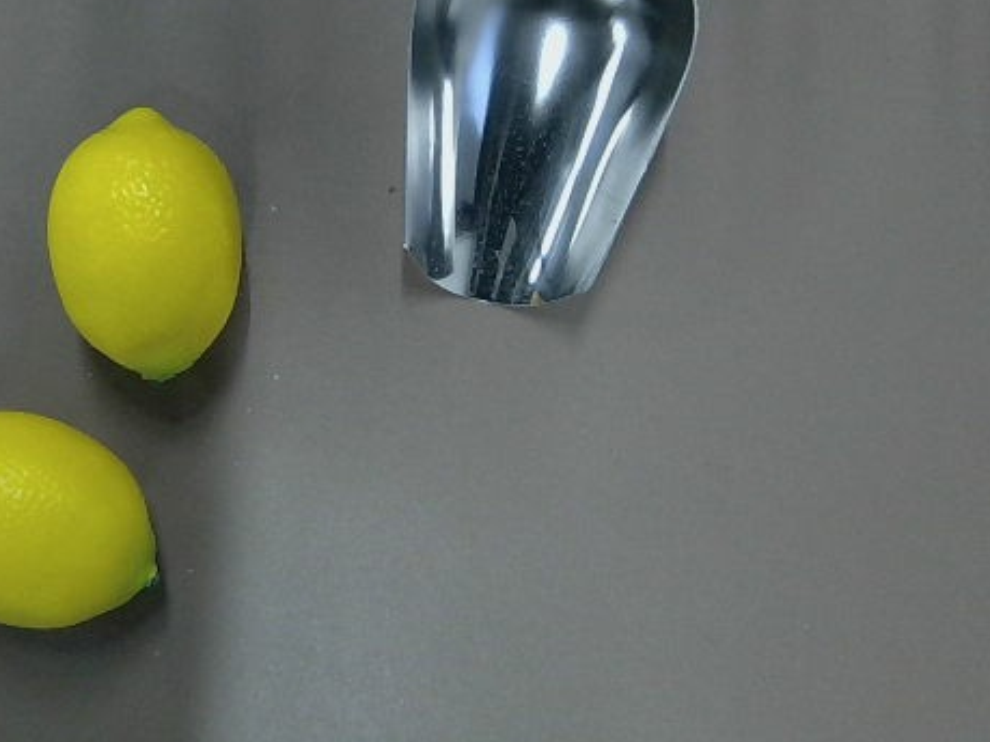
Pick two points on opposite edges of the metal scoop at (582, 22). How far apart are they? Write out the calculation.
Real size ~ 9.7 cm
Edges: (414, 11), (696, 31)
Apparent size = sqrt((696 - 414)**2 + (31 - 11)**2) = 283 px
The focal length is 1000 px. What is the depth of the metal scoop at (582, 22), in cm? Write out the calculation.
Distance from the camera = focal length * real size / apparent size = 1000 * 9.7 / 283 = 34.3 cm
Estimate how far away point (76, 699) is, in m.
0.377
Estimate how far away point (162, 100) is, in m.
0.382
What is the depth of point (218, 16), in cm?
38.3
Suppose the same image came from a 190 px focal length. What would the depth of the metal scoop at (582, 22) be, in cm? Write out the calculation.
Distance from the camera = focal length * real size / apparent size = 190 * 9.7 / 283 = 6.5 cm
